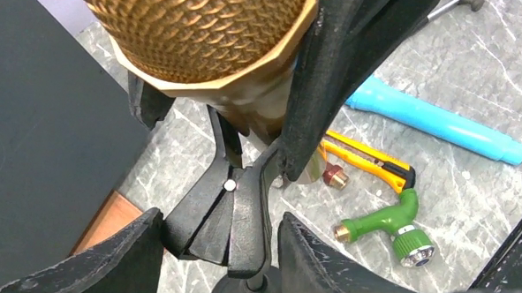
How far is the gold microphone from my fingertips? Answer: 9.2 centimeters
